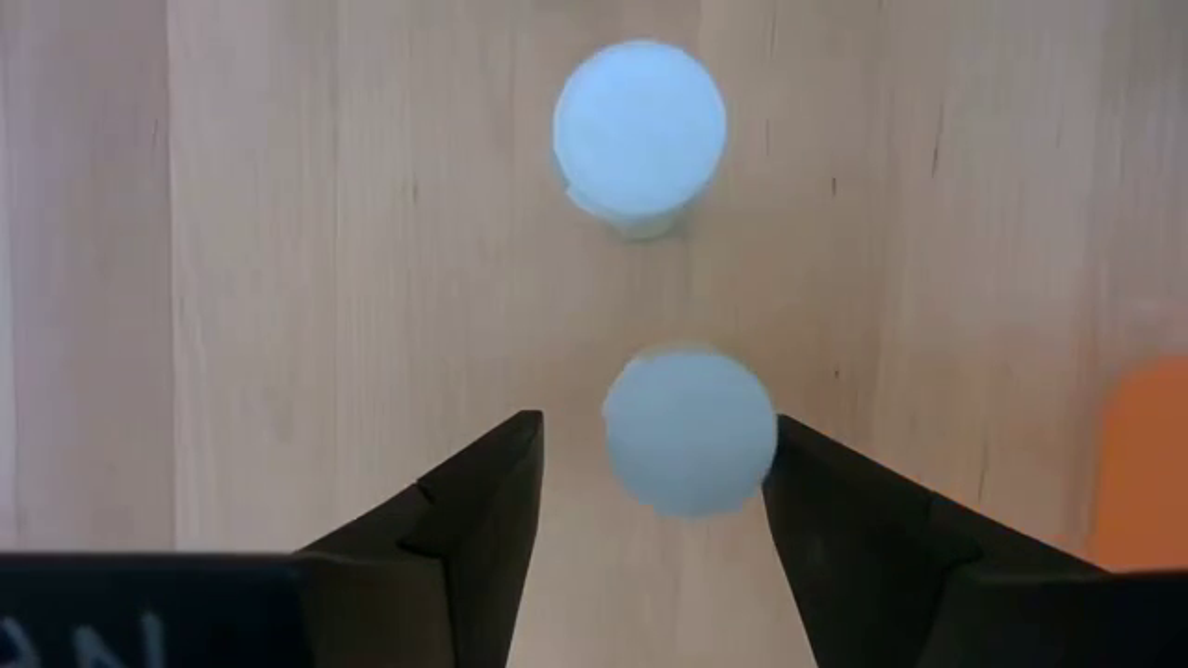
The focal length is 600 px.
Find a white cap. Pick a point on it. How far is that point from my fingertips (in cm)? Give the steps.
Where the fingertips would meet: pixel (655, 445), depth ≈ 11.0 cm
White cap: pixel (641, 110), depth ≈ 9.2 cm
Forward = object depth − fingertip depth = 9.2 − 11.0 = -1.8 cm
Right of the fingertips ≈ -0.4 cm
Down from the fingertips ≈ -5.5 cm
Straight-line distance = √(forward² + right² + down²) = √((-1.8)² + (-0.4)² + (-5.5)²) = 5.8 cm
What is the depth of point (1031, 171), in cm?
14.7
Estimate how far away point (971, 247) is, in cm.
14.9
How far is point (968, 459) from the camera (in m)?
0.152
